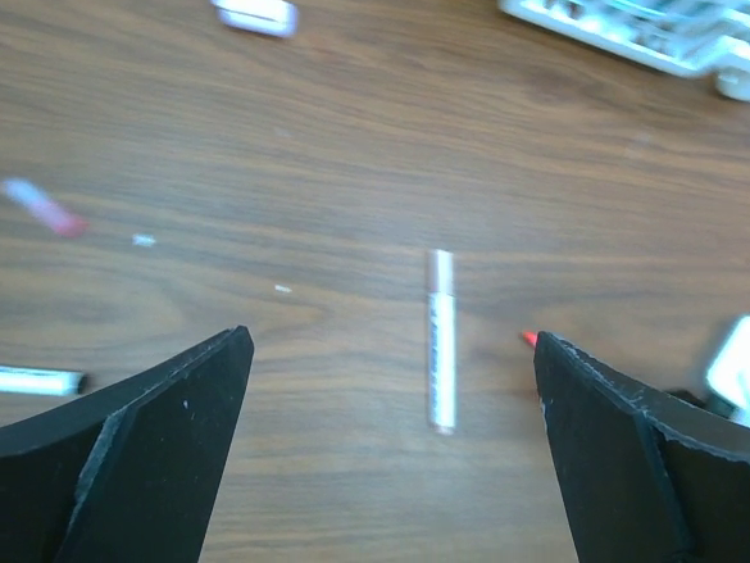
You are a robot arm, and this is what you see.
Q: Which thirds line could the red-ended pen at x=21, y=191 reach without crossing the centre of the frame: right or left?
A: left
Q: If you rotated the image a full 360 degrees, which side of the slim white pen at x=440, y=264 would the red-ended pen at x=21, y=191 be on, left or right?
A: left
